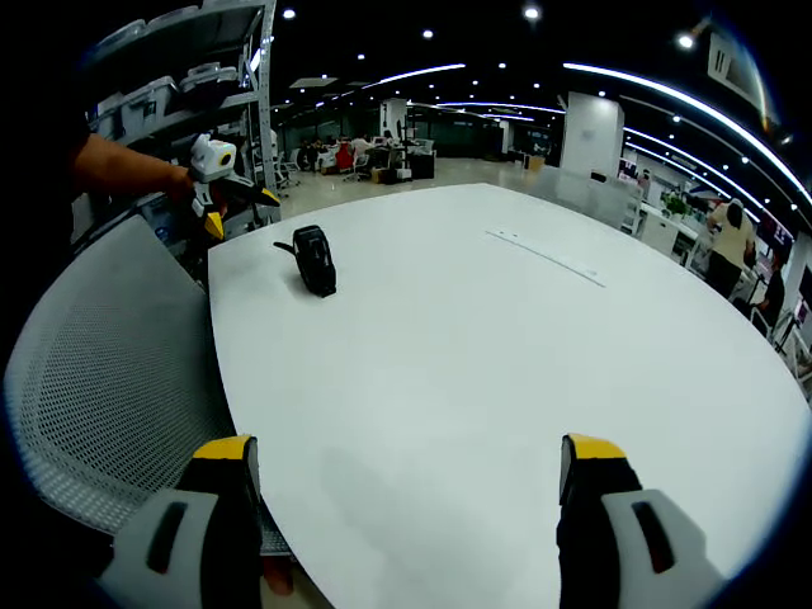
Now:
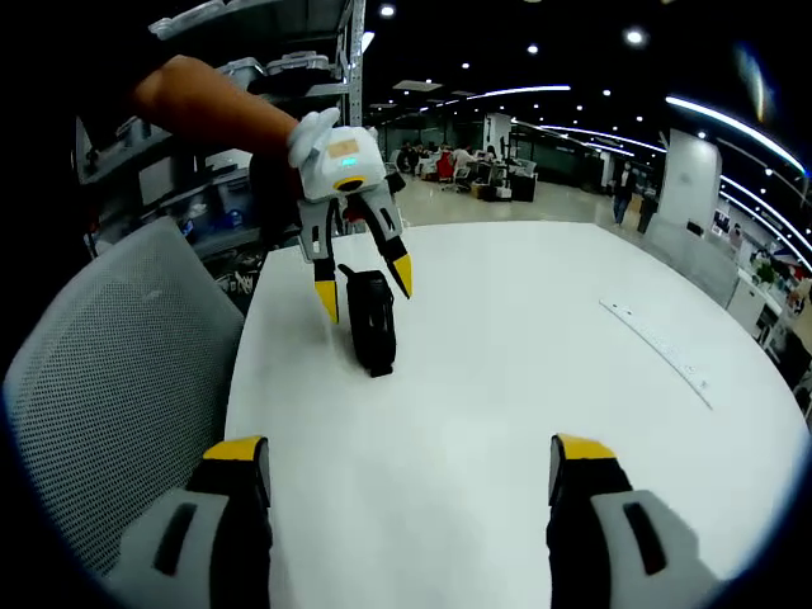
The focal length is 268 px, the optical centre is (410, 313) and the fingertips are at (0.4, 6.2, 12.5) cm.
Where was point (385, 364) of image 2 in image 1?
[330, 287]
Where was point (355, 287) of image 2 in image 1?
[299, 238]
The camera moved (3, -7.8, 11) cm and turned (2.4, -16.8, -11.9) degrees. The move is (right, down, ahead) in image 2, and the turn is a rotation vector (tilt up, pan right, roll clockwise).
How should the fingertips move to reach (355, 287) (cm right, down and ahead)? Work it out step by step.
Same point in image 1: (299, 238)
Lens distortion: too large to triangulate
Depth by eye: about 26.6 cm
Right of the camera = (x - centre x) * depth / focal length = (355 - 410) * 26.6 / 268 = -5.5 cm
Down from the camera = (y - centre y) * depth / focal length = (287 - 313) * 26.6 / 268 = -2.6 cm
Offset = (right, down, depth) - fingertips = (-5.5, -2.6, 26.6) - (0.4, 6.2, 12.5) = (-5.9, -8.8, 14.1) cm
Would the fingertips close on that exact spot? no
